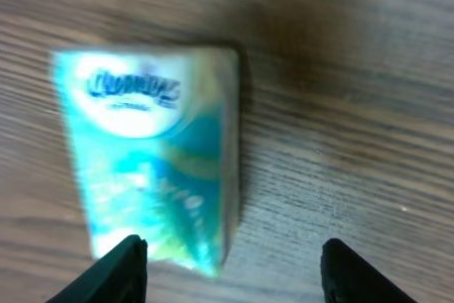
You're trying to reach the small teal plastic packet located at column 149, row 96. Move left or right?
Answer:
left
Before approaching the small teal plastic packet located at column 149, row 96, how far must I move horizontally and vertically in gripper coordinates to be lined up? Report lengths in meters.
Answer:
left by 0.025, then up by 0.043
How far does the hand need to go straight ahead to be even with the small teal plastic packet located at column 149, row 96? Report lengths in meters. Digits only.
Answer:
0.014
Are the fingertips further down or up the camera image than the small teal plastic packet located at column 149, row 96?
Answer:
down
